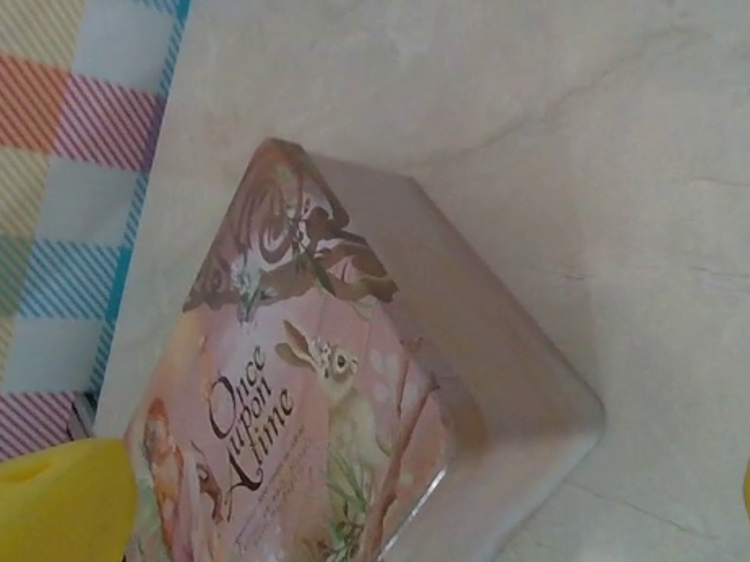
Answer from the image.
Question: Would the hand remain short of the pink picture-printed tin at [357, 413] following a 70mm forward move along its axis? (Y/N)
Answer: Y

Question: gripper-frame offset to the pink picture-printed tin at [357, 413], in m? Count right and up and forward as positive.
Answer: (-0.026, -0.080, 0.099)

